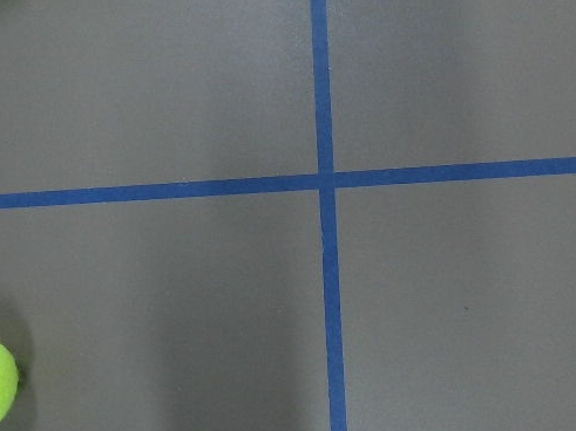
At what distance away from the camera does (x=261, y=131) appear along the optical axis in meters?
0.356

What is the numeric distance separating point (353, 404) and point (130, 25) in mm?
291

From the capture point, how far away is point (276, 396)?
0.342 m

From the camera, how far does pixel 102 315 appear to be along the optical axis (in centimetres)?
35.7

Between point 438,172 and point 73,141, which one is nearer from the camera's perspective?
point 438,172

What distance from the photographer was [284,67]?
1.172ft

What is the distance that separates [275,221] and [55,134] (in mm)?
163

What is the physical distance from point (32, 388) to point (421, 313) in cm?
26.0

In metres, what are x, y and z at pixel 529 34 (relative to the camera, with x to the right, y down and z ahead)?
(0.152, -0.114, 0.343)

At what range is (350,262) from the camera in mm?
344

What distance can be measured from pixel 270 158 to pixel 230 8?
10.5cm

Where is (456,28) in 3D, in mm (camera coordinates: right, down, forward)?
(108, -120, 348)

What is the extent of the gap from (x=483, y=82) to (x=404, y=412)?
8.40 inches

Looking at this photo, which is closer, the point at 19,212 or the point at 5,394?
the point at 5,394

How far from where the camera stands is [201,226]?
355 mm

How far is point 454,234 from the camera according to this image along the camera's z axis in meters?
0.339

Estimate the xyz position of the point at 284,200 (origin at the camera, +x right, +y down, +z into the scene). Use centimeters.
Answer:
(-0.2, -0.9, 35.1)

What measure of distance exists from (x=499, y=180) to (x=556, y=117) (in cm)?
5.3

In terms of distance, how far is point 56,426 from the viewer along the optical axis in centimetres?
35.5

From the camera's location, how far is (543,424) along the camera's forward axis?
1.070 feet
